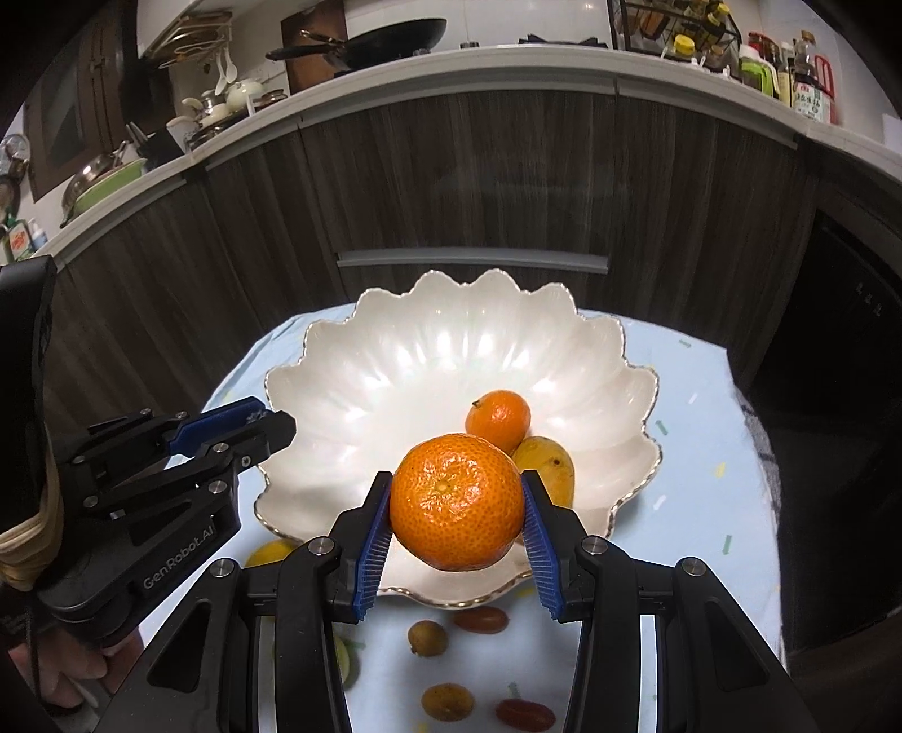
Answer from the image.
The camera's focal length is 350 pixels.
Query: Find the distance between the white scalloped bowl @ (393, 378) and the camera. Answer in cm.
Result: 31.6
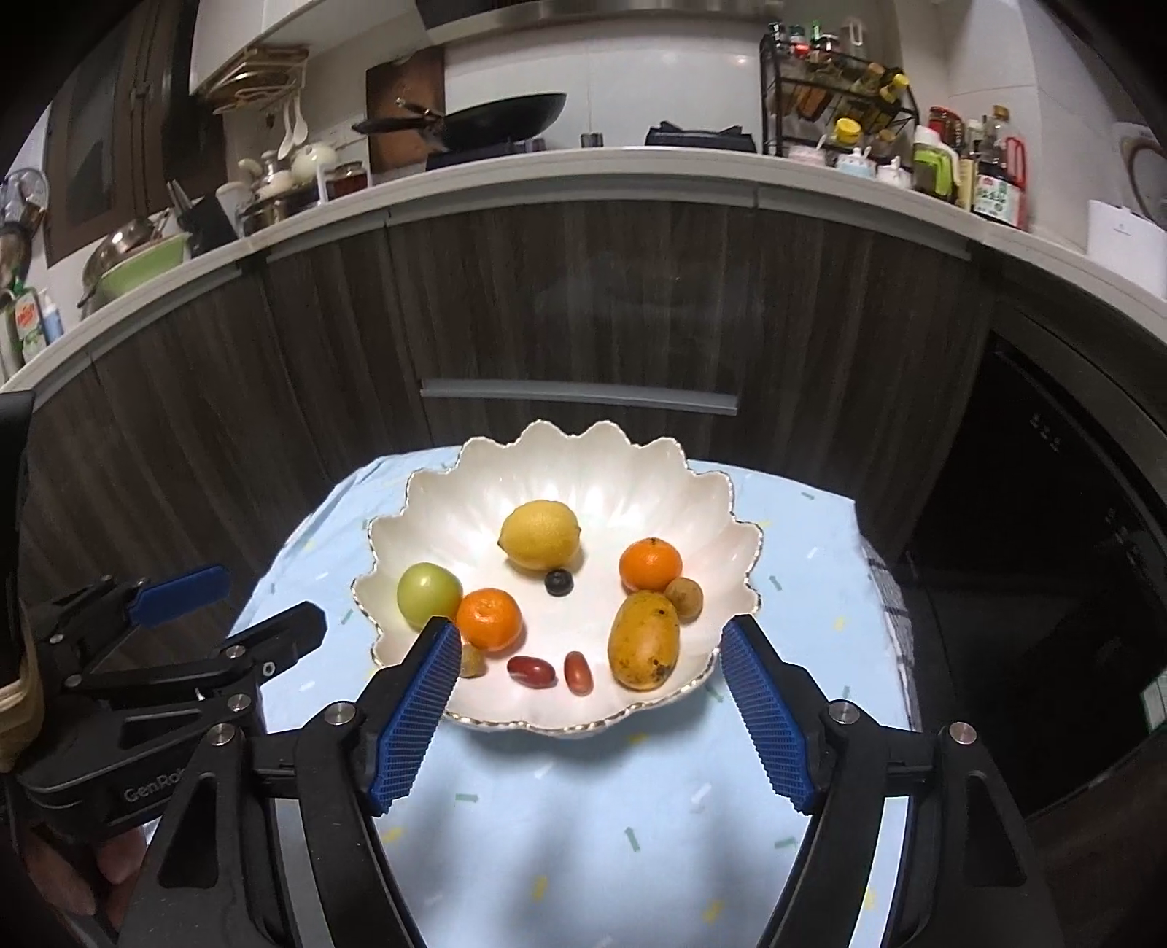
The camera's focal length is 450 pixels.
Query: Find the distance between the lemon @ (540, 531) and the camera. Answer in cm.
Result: 32.6
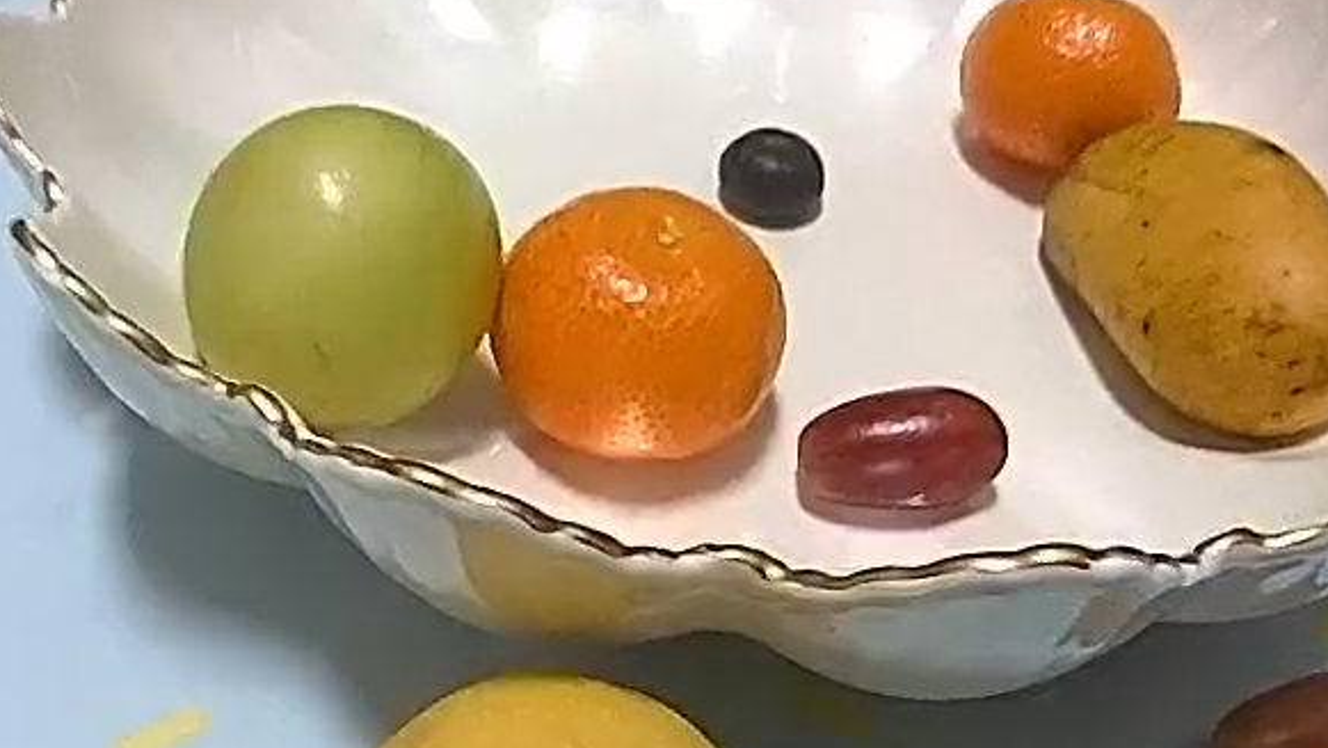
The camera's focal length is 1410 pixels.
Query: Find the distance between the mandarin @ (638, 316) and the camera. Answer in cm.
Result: 20.2
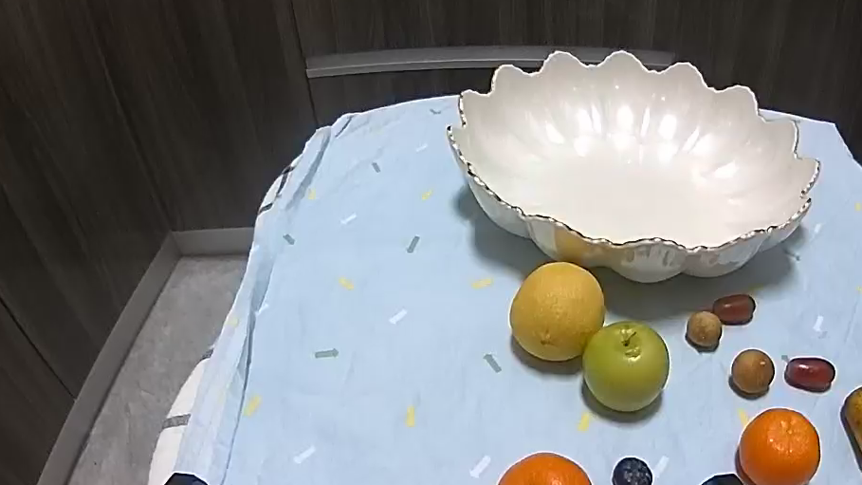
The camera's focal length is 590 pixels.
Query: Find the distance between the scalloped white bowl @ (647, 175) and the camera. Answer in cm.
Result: 46.8
